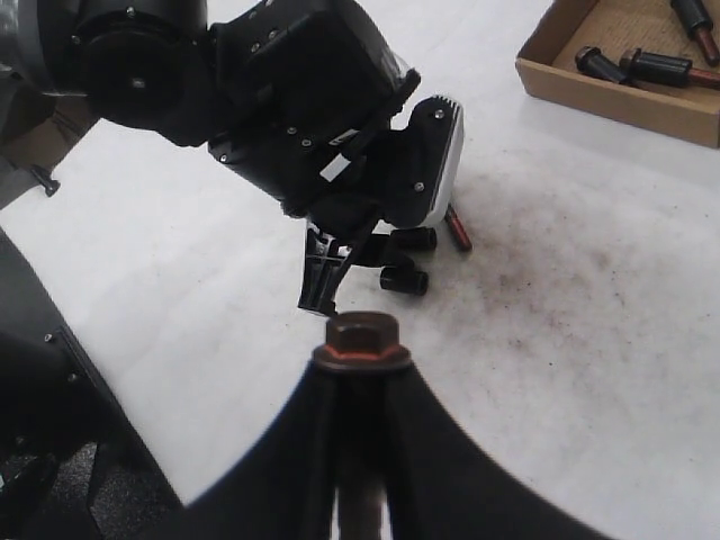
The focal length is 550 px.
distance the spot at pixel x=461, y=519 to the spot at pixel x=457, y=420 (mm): 321
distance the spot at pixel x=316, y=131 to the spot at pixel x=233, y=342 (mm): 264
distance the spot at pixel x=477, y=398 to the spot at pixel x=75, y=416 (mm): 379
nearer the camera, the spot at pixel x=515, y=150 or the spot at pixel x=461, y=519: spot at pixel x=461, y=519
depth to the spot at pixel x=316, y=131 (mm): 280
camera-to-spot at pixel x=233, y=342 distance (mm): 484
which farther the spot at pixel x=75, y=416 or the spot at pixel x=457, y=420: spot at pixel x=75, y=416
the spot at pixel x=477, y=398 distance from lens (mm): 369
